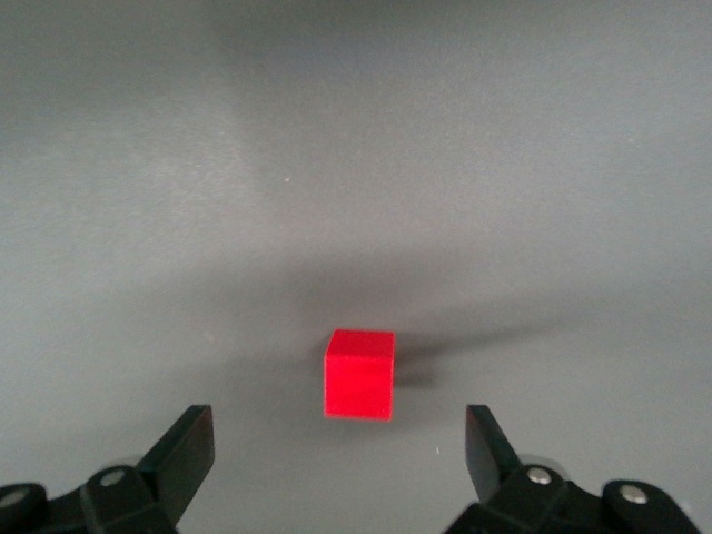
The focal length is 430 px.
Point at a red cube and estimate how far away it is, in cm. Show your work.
Position in the image: (359, 358)
Edges: (357, 417), (360, 331)
Span in pixels = sqrt((360 - 357)**2 + (417 - 331)**2) = 86 px
Actual span ~ 4.5 cm
Distance = focal length * actual span / span in pixels = 430 * 4.5 / 86 = 22.5 cm
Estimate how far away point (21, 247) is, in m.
0.24
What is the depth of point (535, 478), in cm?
10.2
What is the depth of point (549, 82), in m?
0.20
